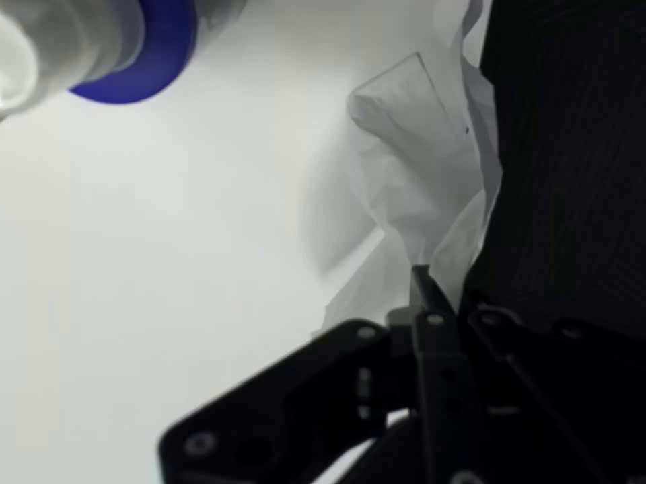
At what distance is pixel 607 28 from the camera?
99.1cm

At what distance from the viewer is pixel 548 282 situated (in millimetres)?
1310

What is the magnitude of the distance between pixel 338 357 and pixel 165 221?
21.6cm

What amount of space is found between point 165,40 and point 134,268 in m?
0.21

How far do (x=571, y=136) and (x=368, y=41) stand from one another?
3.381 feet

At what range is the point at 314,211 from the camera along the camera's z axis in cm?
28.8

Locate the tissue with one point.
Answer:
(413,161)

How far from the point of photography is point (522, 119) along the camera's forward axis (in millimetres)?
1087

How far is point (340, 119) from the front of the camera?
261 millimetres

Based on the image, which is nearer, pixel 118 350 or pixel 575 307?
pixel 118 350

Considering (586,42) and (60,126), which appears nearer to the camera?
(60,126)

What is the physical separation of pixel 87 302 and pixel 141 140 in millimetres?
123

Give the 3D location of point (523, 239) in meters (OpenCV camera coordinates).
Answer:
(0.512, -0.006, 1.239)

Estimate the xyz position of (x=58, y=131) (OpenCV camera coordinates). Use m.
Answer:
(-0.144, -0.060, 0.276)

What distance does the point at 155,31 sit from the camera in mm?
133

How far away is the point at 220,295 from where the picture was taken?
32.3 centimetres

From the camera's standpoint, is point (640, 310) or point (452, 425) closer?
point (452, 425)

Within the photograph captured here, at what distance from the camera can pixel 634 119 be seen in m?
1.08
